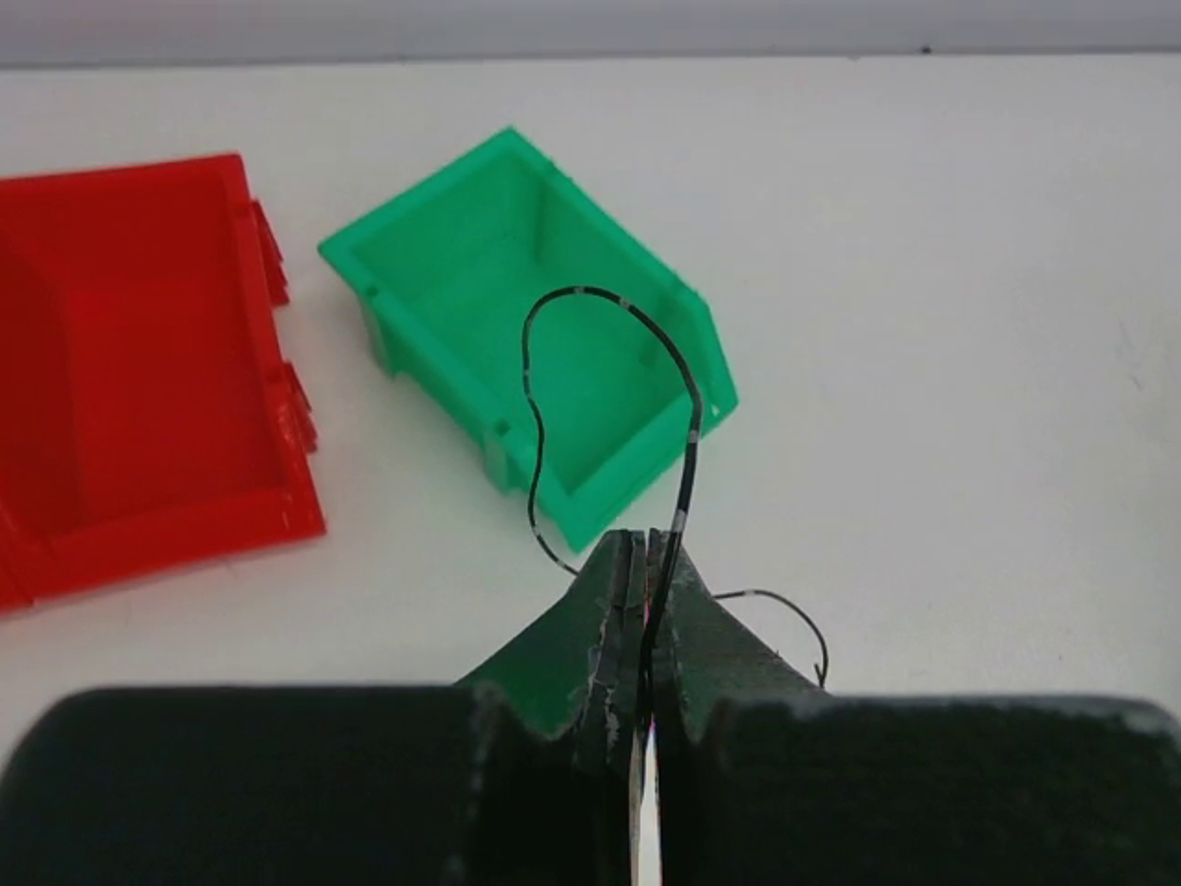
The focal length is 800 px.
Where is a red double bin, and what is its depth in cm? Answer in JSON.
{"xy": [89, 432], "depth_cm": 38.7}
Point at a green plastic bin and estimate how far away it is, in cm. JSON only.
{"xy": [497, 235], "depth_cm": 44.8}
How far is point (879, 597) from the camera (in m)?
0.423
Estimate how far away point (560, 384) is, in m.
0.438
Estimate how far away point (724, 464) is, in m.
0.438
